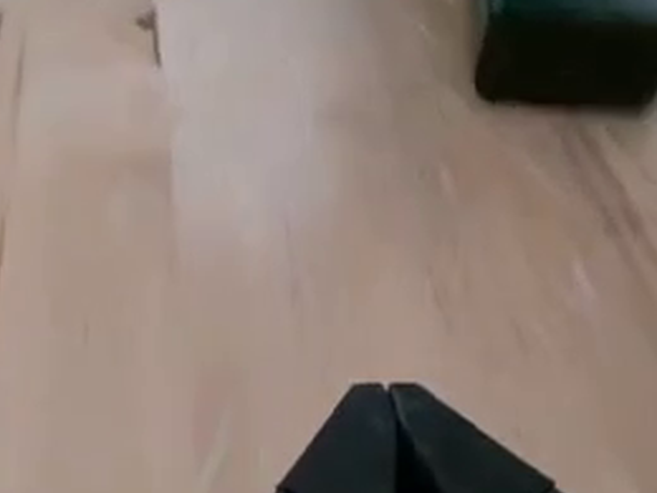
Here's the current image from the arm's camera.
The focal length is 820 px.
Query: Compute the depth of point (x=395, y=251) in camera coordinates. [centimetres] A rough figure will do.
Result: 21 cm
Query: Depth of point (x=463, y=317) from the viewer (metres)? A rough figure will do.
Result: 0.20 m
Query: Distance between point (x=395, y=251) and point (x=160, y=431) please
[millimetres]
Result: 77 mm
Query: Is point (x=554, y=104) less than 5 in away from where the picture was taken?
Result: nope
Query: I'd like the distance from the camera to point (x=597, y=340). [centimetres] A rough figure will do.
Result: 19 cm
